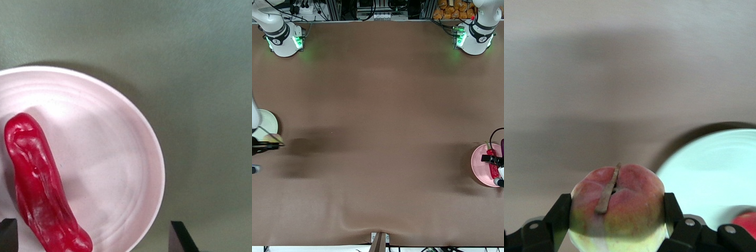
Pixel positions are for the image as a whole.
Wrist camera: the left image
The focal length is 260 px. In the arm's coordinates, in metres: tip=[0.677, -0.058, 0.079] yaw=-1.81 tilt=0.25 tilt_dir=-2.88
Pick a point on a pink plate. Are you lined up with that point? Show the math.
Pink plate: pixel (115, 149)
Going straight down, the gripper lands at: (88, 181)
Offset right in the image ≈ 0.024 m
Offset up in the image ≈ 0.031 m
Image right, in the arm's axes = (cos(yaw), sin(yaw)) = (cos(-1.81), sin(-1.81)) = (-0.237, -0.972)
Image up, in the arm's axes = (-sin(yaw), cos(yaw)) = (0.972, -0.237)
Move = offset right · image right + offset up · image up = 0.024 · (-0.237, -0.972) + 0.031 · (0.972, -0.237) = (0.024, -0.031) m
Goal = tip + move = (0.677, -0.058) + (0.024, -0.031) = (0.701, -0.089) m
Distance to move = √(0.024² + (-0.031)²) = 0.039 m
Lined up (within 0.02 m)? 0.039 ≥ 0.02, so no
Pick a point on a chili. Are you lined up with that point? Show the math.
Chili: pixel (43, 192)
Going straight down, the gripper lands at: (88, 181)
Offset right in the image ≈ -0.037 m
Offset up in the image ≈ 0.007 m (measured parallel to the ground, though from here the point appears below the landing spot)
Image right, in the arm's axes = (cos(yaw), sin(yaw)) = (cos(-1.81), sin(-1.81)) = (-0.237, -0.972)
Image up, in the arm's axes = (-sin(yaw), cos(yaw)) = (0.972, -0.237)
Move = offset right · image right + offset up · image up = -0.037 · (-0.237, -0.972) + 0.007 · (0.972, -0.237) = (0.016, 0.034) m
Goal = tip + move = (0.677, -0.058) + (0.016, 0.034) = (0.693, -0.024) m
Distance to move = √(0.016² + 0.034²) = 0.038 m
Lined up (within 0.02 m)? 0.038 ≥ 0.02, so no
